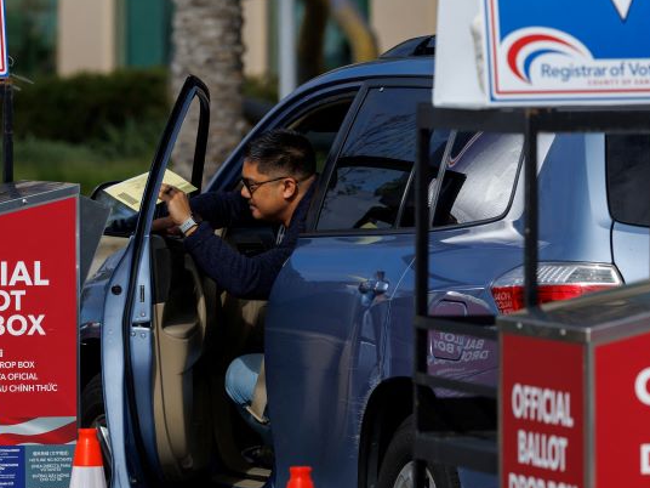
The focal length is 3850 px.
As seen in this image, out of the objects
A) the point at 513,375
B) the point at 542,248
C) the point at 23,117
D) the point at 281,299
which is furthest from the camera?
the point at 23,117

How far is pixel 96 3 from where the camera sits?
2519 inches

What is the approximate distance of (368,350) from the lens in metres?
12.0

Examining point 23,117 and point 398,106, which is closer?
point 398,106

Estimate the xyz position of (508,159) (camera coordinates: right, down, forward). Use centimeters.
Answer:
(55, -25, 1164)

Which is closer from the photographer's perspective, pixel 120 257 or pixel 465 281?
pixel 465 281

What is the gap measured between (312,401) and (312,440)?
0.48 feet

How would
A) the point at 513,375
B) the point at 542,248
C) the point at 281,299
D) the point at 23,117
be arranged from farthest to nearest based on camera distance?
the point at 23,117 > the point at 281,299 > the point at 542,248 > the point at 513,375

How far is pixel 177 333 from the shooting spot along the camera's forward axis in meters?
13.6

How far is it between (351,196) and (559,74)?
4.31 meters

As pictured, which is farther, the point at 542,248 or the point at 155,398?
the point at 155,398

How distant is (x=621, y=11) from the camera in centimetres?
894

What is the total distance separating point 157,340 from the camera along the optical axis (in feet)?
43.7

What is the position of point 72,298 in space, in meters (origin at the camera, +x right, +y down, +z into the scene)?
(-0.79, 0.17, 12.01)

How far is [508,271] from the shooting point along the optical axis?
11.0 meters

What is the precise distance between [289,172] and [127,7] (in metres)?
50.3

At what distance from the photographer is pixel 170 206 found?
44.1 feet

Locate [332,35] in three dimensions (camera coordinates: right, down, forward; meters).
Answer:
(0.12, -3.06, 56.75)

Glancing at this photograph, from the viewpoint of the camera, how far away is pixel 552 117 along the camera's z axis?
8757mm

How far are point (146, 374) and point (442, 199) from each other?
5.43 feet

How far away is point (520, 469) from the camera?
8.29m

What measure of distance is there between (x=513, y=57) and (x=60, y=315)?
11.6 ft

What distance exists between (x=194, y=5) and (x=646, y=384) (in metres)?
27.4
